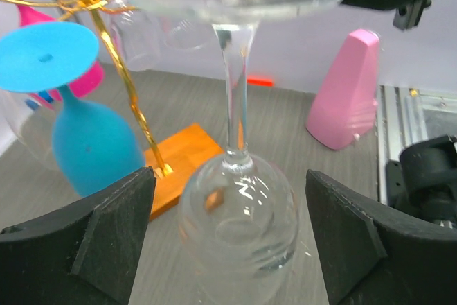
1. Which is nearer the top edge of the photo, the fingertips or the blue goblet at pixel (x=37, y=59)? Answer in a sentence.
The blue goblet at pixel (x=37, y=59) is closer to the top edge than the fingertips.
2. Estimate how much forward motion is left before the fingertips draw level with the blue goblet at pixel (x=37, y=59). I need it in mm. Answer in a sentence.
The axial distance from the jaws to the blue goblet at pixel (x=37, y=59) is 97 millimeters.
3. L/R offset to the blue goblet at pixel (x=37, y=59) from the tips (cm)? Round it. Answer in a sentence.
The left-right offset of the blue goblet at pixel (x=37, y=59) with respect to the end effector is 14 centimeters to the left.
